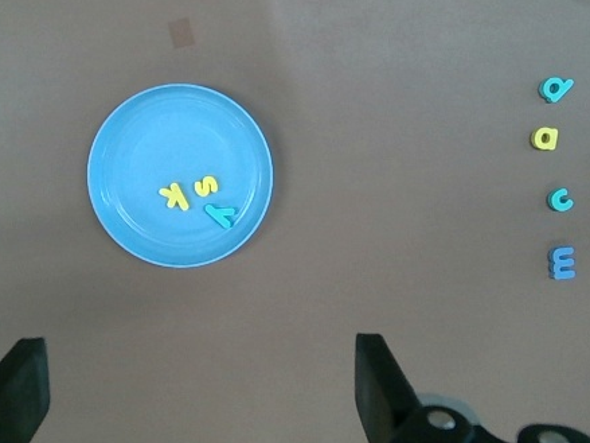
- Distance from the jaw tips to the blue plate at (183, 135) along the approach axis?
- 41.0cm
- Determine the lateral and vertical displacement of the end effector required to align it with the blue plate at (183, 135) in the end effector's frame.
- 4.9cm left, 4.1cm up
